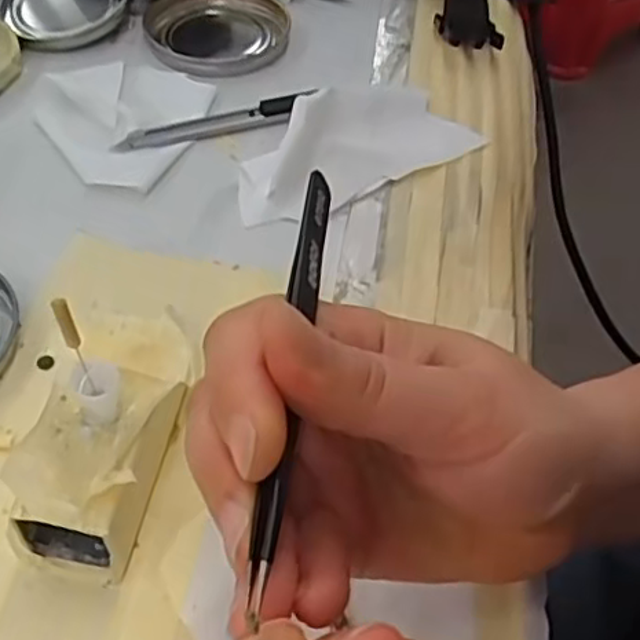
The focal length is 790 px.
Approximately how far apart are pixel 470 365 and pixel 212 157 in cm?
21.5

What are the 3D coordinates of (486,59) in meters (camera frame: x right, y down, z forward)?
(0.086, -0.135, 0.419)

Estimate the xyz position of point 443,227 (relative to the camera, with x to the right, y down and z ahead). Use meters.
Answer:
(0.053, -0.040, 0.347)

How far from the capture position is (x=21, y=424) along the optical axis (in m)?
0.274

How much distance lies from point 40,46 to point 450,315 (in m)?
0.276

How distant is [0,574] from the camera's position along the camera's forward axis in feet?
0.784

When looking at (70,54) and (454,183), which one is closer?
(454,183)

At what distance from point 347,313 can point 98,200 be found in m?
0.184

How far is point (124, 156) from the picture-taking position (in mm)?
365

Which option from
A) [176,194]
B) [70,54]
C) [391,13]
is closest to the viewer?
[176,194]

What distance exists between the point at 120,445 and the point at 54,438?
2.0 centimetres

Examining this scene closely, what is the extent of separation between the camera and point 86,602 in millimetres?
237

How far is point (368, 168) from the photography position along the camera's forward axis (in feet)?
1.201

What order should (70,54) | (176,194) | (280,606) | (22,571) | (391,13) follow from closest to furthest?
(280,606) < (22,571) < (176,194) < (70,54) < (391,13)

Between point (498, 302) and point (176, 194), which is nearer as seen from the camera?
point (498, 302)

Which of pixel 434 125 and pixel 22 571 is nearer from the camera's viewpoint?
pixel 22 571

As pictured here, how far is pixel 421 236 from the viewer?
34.3cm

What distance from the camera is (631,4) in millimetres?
1868

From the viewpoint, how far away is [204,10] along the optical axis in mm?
457

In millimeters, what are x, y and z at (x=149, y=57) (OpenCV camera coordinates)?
(-91, -140, 422)

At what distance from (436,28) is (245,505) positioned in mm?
352

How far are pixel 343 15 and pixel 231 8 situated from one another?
0.065 metres

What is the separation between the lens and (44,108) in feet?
1.257
